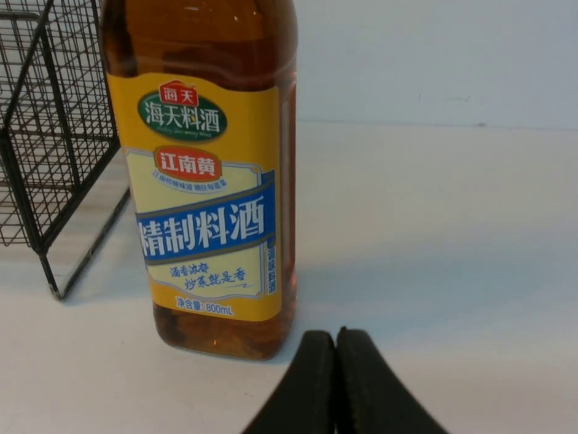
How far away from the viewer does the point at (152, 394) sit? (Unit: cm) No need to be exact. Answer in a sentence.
The point at (152, 394) sits 31 centimeters from the camera.
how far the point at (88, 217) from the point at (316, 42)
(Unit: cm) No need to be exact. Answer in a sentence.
The Euclidean distance from the point at (88, 217) to the point at (316, 42) measures 28 centimeters.
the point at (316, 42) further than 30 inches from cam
No.
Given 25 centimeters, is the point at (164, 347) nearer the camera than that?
No.
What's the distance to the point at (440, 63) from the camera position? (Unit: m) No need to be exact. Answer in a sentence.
Relative to the camera, the point at (440, 63) sits at a depth of 0.55 meters.
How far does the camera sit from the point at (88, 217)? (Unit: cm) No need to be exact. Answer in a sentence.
The point at (88, 217) sits 44 centimeters from the camera.
